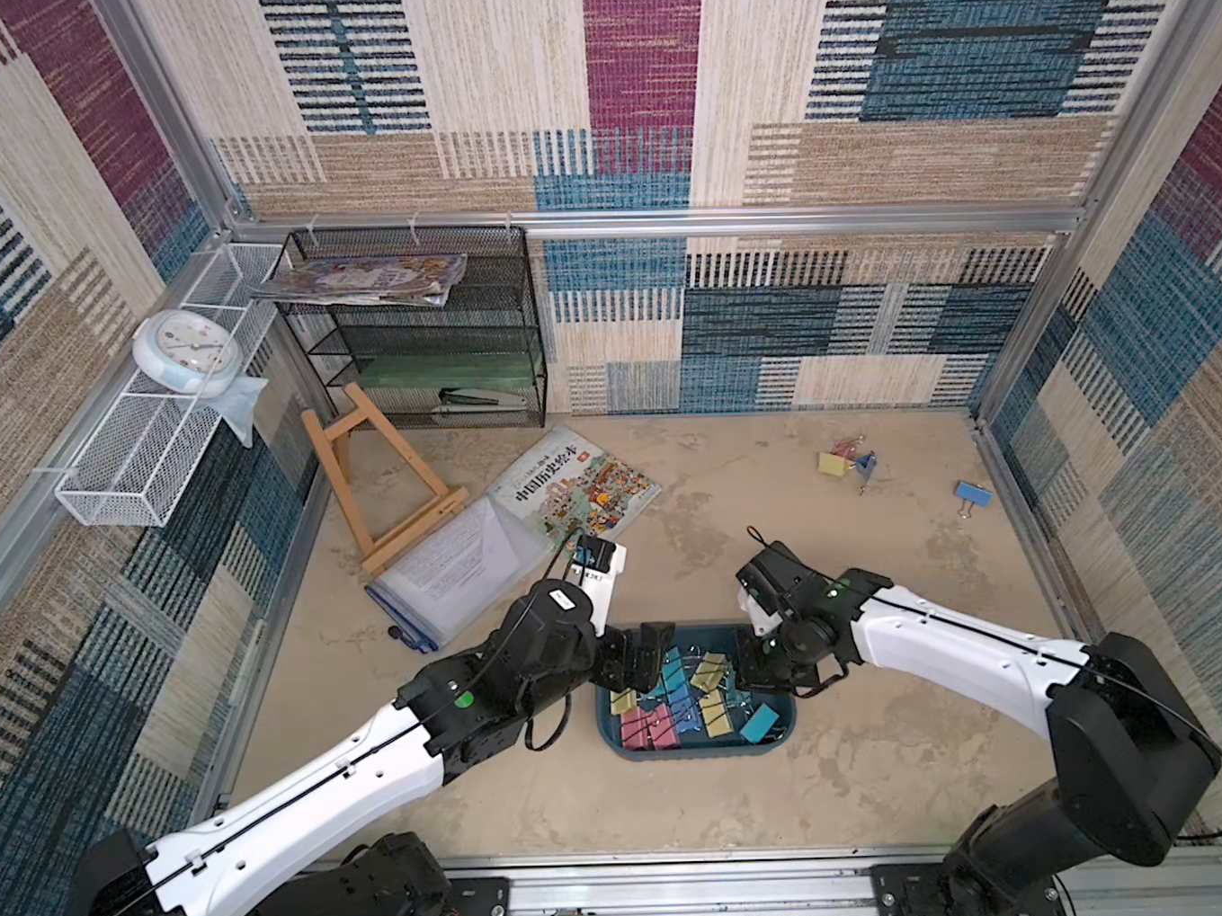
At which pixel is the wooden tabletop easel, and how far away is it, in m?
(376, 559), 0.992 m
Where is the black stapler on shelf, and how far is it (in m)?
(450, 395), 1.124 m
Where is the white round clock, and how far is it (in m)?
(204, 355), 0.772 m
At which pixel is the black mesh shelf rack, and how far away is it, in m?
(473, 359), 1.103 m
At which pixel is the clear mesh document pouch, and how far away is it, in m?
(447, 587), 1.005 m
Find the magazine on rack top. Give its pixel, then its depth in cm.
(426, 280), 88.4 cm
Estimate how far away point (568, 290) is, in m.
1.065
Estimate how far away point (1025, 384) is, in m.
1.145
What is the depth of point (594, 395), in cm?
123.2
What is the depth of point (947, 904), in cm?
73.4
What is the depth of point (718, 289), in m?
1.073
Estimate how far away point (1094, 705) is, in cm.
44.8
